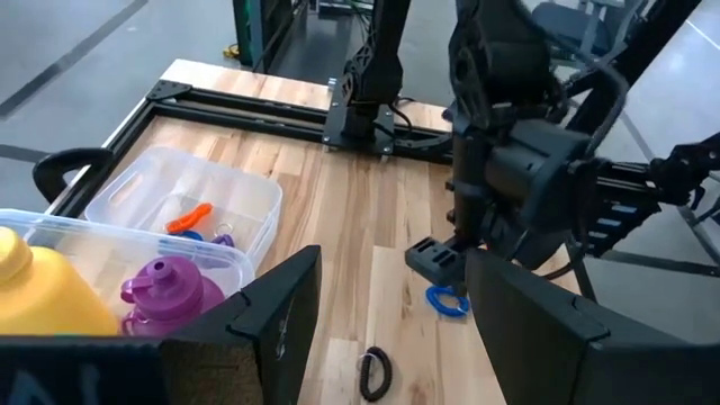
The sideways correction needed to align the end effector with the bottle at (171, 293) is 14.7 cm left.
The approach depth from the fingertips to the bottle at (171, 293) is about 12.6 cm.
